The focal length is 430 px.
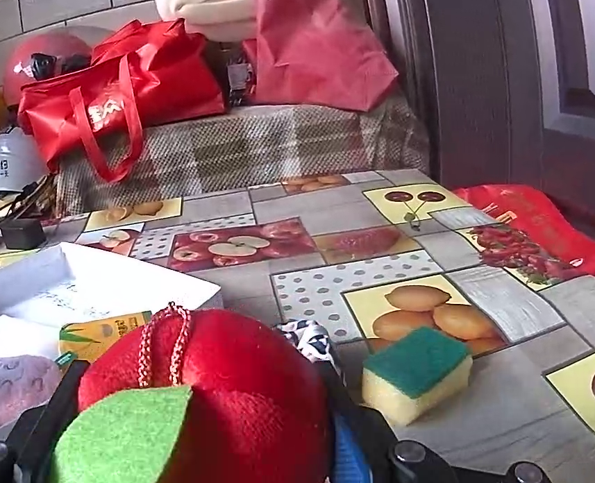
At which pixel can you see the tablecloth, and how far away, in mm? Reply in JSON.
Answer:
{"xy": [415, 273], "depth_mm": 386}

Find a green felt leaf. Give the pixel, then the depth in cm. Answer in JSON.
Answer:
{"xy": [116, 468], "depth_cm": 6.3}

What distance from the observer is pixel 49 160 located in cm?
72.3

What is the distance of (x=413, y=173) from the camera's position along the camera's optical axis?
2.225 feet

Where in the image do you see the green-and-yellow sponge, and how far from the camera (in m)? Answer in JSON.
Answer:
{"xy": [418, 374], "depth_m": 0.223}

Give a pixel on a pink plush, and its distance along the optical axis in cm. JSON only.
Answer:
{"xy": [12, 388], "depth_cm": 19.2}

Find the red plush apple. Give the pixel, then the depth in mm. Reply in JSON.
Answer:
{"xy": [228, 433], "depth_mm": 77}

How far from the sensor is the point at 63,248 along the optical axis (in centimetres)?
42.3

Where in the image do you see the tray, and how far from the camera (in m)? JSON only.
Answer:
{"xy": [151, 273], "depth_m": 0.340}

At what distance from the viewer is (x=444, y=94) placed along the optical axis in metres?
0.766

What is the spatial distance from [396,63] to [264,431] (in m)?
0.914

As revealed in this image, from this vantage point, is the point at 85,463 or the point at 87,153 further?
the point at 87,153

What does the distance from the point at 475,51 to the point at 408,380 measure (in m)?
0.753

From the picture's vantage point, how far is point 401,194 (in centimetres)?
58.8

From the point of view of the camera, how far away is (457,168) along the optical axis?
0.817 metres

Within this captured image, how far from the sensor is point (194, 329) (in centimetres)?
9.8

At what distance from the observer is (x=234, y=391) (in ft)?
0.277

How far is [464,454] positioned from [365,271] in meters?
0.222

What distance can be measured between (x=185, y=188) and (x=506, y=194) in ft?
2.045

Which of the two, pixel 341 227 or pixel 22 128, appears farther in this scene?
pixel 22 128

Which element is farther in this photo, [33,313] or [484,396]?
[33,313]

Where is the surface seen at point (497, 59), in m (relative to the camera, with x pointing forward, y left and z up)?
(0.753, -0.427, 0.364)

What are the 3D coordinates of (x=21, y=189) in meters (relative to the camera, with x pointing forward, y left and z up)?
(0.816, 0.612, 0.125)
